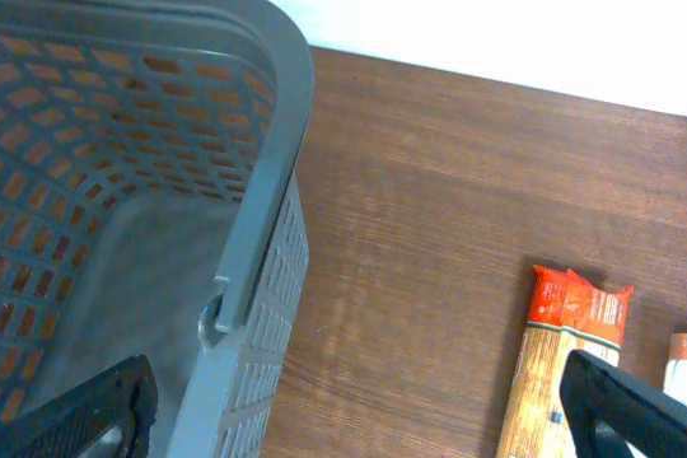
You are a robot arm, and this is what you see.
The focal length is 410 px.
For the fingertips to be even with the grey perforated basket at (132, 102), the arm must advance 9.9 inches.
Measured left/right from the fingertips, the grey perforated basket sits 6.8 inches to the left.
